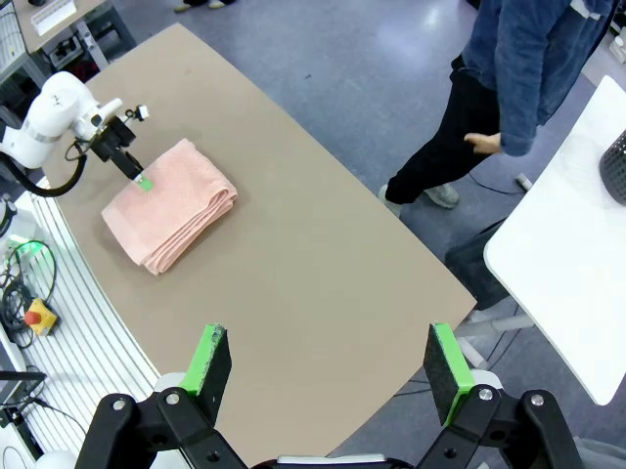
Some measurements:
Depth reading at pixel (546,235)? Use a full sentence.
The range from the camera to pixel (546,235) is 770 millimetres.

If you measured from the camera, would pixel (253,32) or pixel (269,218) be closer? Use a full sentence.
Looking at pixel (253,32) and pixel (269,218), the camera sits closer to pixel (269,218).

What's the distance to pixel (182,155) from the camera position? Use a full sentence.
The distance between the lens and pixel (182,155) is 724 millimetres.

